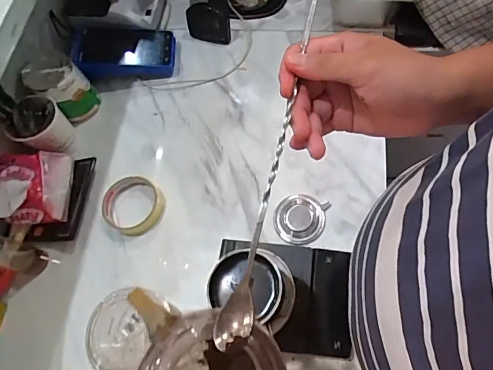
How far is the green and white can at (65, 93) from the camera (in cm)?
67.4
